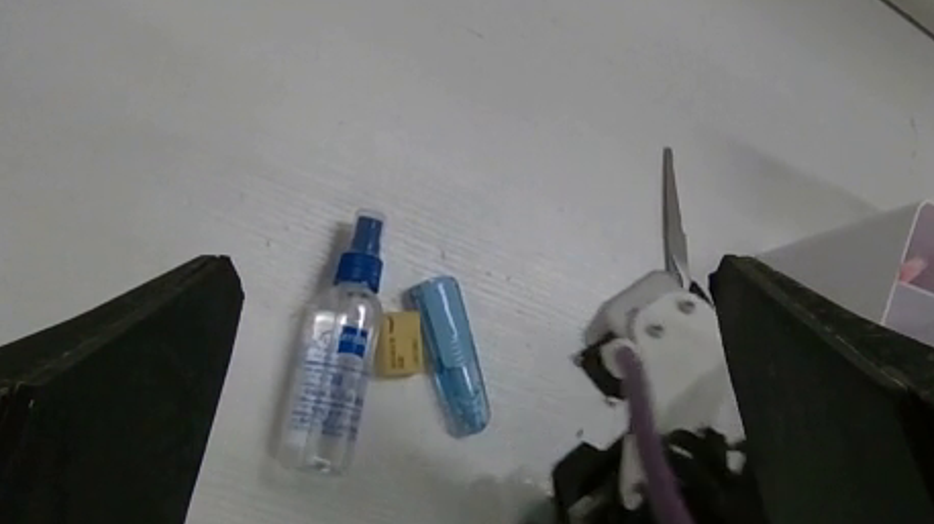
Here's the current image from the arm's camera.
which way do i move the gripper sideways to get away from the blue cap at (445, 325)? right
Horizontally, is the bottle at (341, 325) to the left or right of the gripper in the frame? left
